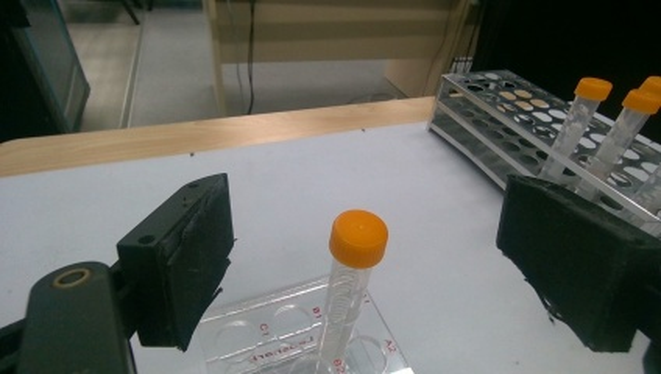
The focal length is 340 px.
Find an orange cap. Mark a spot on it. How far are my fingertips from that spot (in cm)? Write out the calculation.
Where the fingertips would meet: pixel (360, 193), depth ≈ 11.2 cm
Orange cap: pixel (359, 232), depth ≈ 12.3 cm
Forward = object depth − fingertip depth = 12.3 − 11.2 = 1.1 cm
Right of the fingertips ≈ 0.1 cm
Down from the fingertips ≈ 1.5 cm
Total distance = √(forward² + right² + down²) = √(1.1² + 0.1² + 1.5²) = 1.9 cm
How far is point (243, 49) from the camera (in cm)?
140.5
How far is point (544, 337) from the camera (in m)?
0.229
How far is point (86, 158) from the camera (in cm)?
35.7
